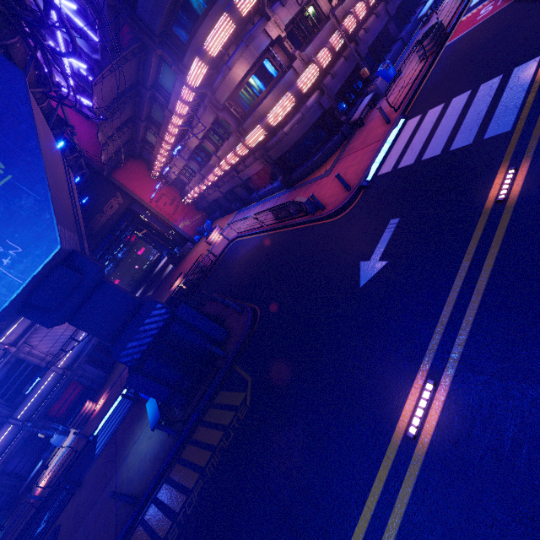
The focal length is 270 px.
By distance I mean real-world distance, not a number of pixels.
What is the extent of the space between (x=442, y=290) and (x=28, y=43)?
56.8 ft

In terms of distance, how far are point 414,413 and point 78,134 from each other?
3903 cm

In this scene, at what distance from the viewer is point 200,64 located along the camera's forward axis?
49.0 ft

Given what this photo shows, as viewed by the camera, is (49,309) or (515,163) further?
(49,309)

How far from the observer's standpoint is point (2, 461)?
23.3 meters

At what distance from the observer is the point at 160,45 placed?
1568 centimetres

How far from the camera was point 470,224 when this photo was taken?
725 cm

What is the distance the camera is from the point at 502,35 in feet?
38.8

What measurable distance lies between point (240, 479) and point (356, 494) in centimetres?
379

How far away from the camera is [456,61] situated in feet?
44.6

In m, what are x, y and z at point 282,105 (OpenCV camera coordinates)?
(0.71, -9.59, 15.70)

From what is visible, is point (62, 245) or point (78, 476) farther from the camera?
point (78, 476)

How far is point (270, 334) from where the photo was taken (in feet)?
36.1

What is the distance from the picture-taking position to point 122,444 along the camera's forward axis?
14617 millimetres

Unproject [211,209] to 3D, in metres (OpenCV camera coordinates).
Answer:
(-7.81, -8.04, 35.97)

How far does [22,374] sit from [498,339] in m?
33.2

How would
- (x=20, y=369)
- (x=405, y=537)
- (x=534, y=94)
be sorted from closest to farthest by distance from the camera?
1. (x=405, y=537)
2. (x=534, y=94)
3. (x=20, y=369)

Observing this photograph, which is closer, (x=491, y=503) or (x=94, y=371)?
(x=491, y=503)

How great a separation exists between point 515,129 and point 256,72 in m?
13.6

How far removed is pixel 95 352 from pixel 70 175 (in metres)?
20.4

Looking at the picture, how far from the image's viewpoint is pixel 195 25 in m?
14.7

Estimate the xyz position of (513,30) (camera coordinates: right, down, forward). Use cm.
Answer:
(1030, -1012, 1142)

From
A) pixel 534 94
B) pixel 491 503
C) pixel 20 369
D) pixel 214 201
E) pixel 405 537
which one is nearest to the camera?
pixel 491 503
